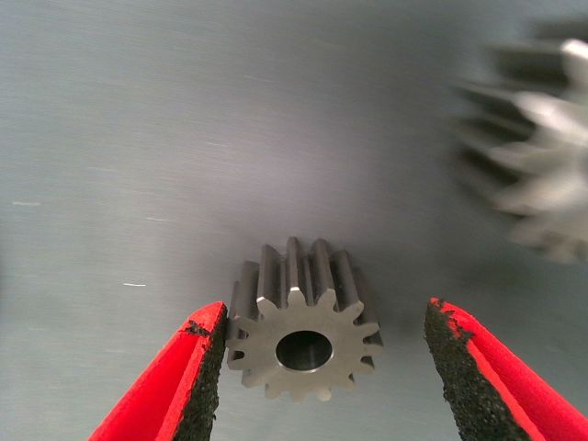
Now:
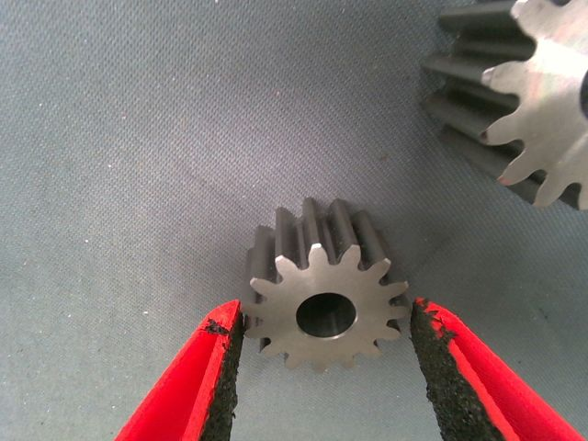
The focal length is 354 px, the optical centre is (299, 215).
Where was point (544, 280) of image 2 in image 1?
[562, 310]
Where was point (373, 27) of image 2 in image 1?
[406, 90]
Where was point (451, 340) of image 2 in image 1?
on the gripper
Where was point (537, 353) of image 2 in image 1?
[556, 377]
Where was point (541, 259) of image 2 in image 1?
[559, 291]
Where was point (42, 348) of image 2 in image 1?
[89, 375]
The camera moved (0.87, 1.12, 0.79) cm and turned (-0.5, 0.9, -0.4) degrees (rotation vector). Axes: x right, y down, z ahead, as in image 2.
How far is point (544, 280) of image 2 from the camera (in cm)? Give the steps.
Match in image 1: (562, 310)
Lens distortion: small
Without the rotation = (562, 310) rotated by (0.5, -0.9, 0.4) degrees = (552, 307)
Shift in y = 307 - 280 = 27 px
Pixels from centre = 307 - 215 = 92 px
Depth = (focal length * move down - pixels from centre * move ahead) / shift = (354 * 1.12 - 92 * 0.79) / 27 = (396.48 - 72.68) / 27 = 323.8 / 27 = 12.0 cm
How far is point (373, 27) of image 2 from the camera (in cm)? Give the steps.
Match in image 1: (406, 90)
Lens distortion: small
Without the rotation = (406, 90) rotated by (0.5, -0.9, 0.4) degrees = (401, 88)
Shift in y = 88 - 27 = 61 px
Pixels from centre = 88 - 215 = -127 px
Depth = (focal length * move down - pixels from centre * move ahead) / shift = (354 * 1.12 - (-127) * 0.79) / 61 = (396.48 - (-100.33)) / 61 = 496.81 / 61 = 8.1 cm
